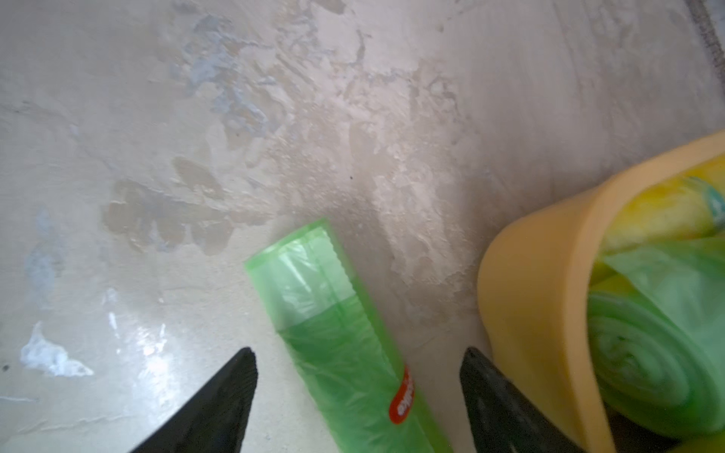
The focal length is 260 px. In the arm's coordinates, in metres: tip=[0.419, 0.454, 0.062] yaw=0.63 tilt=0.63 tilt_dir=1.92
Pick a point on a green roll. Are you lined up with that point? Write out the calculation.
Green roll: pixel (333, 333)
Spot straight below the gripper: (353, 358)
Offset right in the image ≈ -0.009 m
Offset up in the image ≈ 0.009 m
Image right, in the arm's axes = (cos(yaw), sin(yaw)) = (cos(0.63), sin(0.63)) = (0.808, 0.589)
Image up, in the arm's axes = (-sin(yaw), cos(yaw)) = (-0.589, 0.808)
Move = offset right · image right + offset up · image up = -0.009 · (0.808, 0.589) + 0.009 · (-0.589, 0.808) = (-0.013, 0.002) m
Target = tip + move = (0.419, 0.454) + (-0.013, 0.002) = (0.406, 0.456) m
Distance to move = √((-0.013)² + 0.002²) = 0.013 m
Lined up (within 0.02 m)? 0.013 < 0.02, so yes
